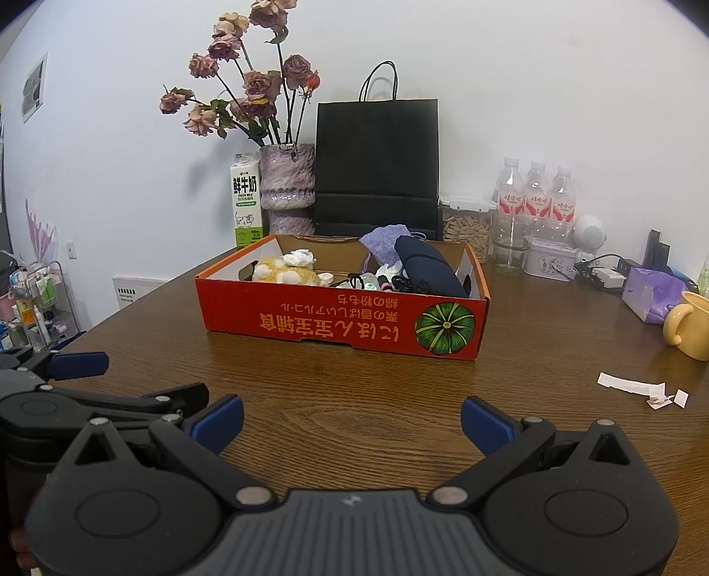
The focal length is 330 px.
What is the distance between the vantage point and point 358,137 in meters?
0.63

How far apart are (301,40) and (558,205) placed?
28.43 inches

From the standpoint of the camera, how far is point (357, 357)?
0.34 m

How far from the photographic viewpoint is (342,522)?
0.04m

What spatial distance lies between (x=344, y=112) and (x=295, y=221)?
0.27m

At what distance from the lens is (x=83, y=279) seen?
4.067 feet

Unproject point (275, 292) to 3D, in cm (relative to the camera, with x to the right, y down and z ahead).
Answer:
(-8.3, 0.4, 34.6)

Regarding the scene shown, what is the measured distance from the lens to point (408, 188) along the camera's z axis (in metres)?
0.63

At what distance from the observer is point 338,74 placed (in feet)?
2.24

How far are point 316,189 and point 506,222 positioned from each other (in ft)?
1.30

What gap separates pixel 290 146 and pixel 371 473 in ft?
2.11

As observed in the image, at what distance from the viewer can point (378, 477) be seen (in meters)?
0.20

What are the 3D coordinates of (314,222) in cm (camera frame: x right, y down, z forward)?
(-8.5, -14.1, 71.1)

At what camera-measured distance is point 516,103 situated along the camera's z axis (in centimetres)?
59.7

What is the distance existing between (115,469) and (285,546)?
0.04 metres

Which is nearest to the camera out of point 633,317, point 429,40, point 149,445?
point 149,445

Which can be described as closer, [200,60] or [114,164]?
[200,60]

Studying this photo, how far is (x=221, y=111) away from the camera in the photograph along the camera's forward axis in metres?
0.64

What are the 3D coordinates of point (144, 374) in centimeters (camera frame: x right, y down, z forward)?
(-23.1, 9.0, 30.7)

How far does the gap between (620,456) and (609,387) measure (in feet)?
0.98

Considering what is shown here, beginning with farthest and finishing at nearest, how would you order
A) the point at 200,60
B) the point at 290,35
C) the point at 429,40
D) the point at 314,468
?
the point at 290,35 → the point at 429,40 → the point at 200,60 → the point at 314,468

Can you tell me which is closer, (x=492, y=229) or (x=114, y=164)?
(x=492, y=229)

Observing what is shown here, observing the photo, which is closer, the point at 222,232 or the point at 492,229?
the point at 492,229
